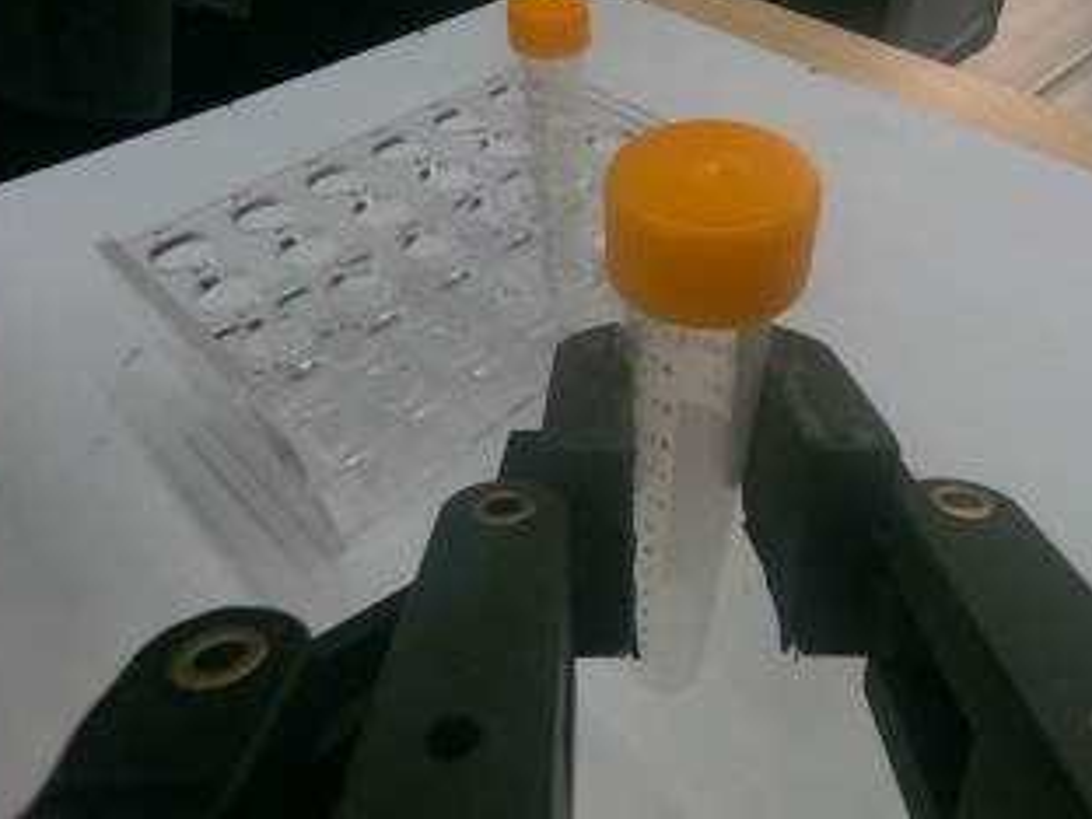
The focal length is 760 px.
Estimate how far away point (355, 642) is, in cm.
7.0
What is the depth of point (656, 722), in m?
0.192
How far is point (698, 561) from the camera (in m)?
0.099
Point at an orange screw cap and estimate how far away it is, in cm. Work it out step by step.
Location: (712, 187)
Edges: (714, 120), (714, 327)
Apparent size = 327 - 120 = 207 px
Physical size ≈ 1.8 cm
Distance from the camera = focal length * physical size / apparent size = 760 * 1.8 / 207 = 6.6 cm
